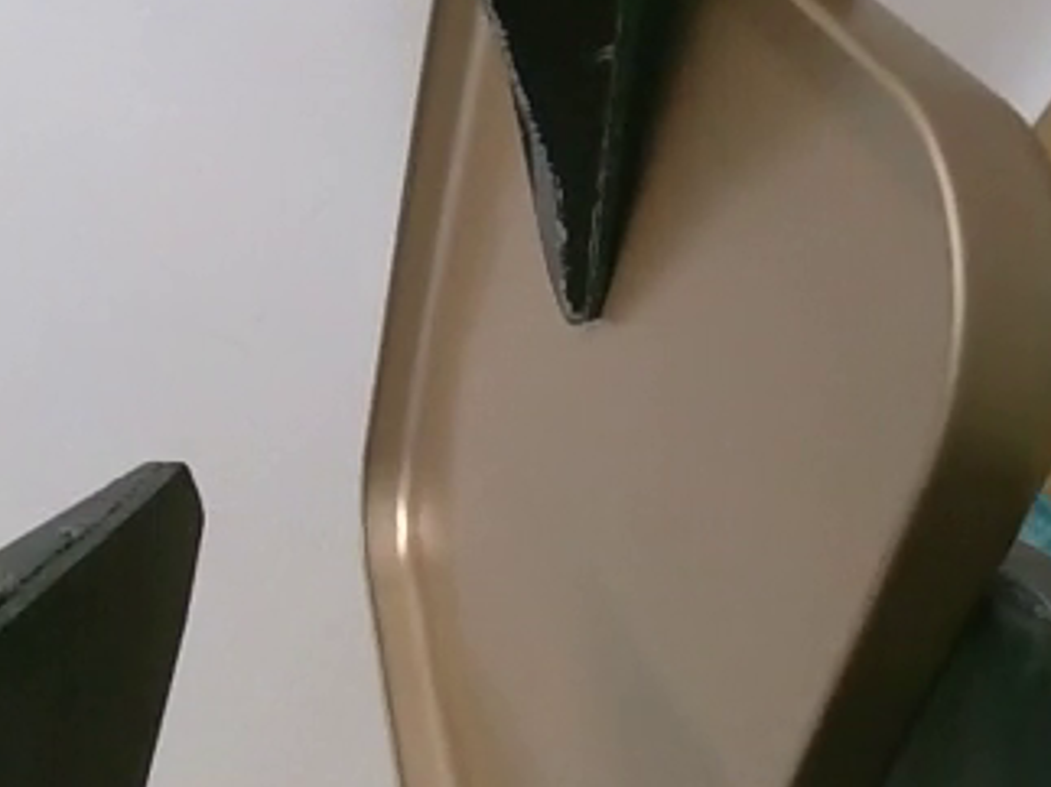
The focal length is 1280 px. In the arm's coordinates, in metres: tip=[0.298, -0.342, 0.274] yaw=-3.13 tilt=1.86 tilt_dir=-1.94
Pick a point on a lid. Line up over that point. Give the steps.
Lid: pixel (691, 534)
Going straight down, the gripper lands at: (694, 617)
Error right in the picture ≈ 0.005 m
Error up in the picture ≈ 0.011 m
Picture right, in the arm's axes = (cos(yaw), sin(yaw)) = (cos(-3.13), sin(-3.13)) = (-1.000, -0.012)
Picture up, in the arm's axes = (-sin(yaw), cos(yaw)) = (0.012, -1.000)
Move = error right · picture right + error up · picture up = 0.005 · (-1.000, -0.012) + 0.011 · (0.012, -1.000) = (-0.005, -0.011) m
Goal = tip + move = (0.298, -0.342) + (-0.005, -0.011) = (0.293, -0.353) m
Distance to move = √((-0.005)² + (-0.011)²) = 0.012 m
Already lined up (within 0.02 m)? 0.012 < 0.02, so yes
